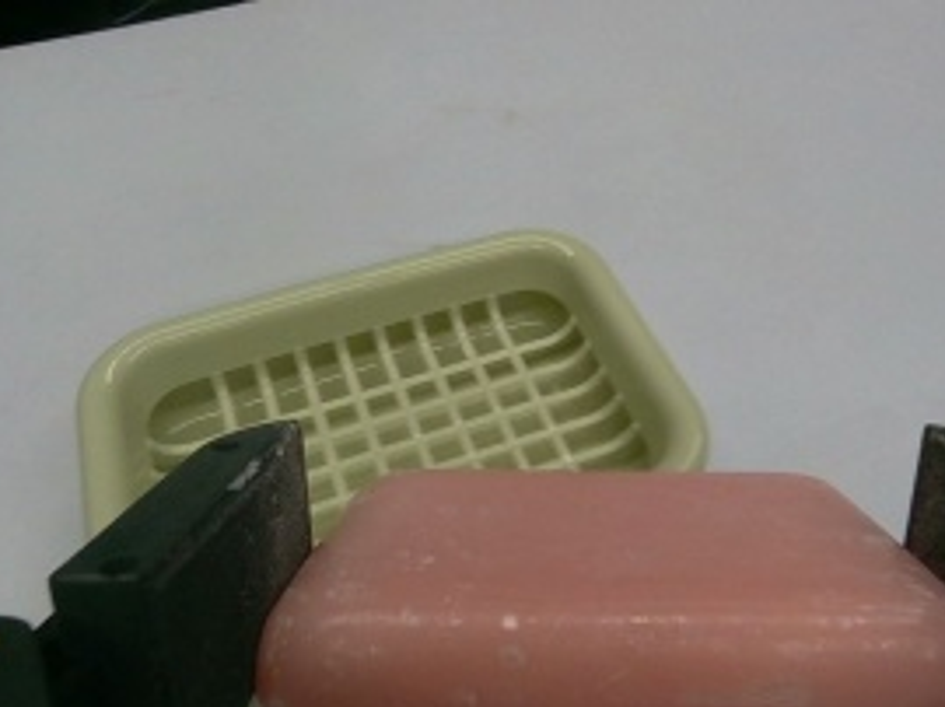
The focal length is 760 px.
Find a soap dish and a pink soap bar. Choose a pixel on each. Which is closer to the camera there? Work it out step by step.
Soap dish: at (404, 376), depth ≈ 18.7 cm
Pink soap bar: at (631, 645), depth ≈ 6.8 cm
Comparison: 6.8 < 18.7
Closer: pink soap bar
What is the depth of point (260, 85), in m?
0.28
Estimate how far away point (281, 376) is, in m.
0.18
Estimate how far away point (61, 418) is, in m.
0.19
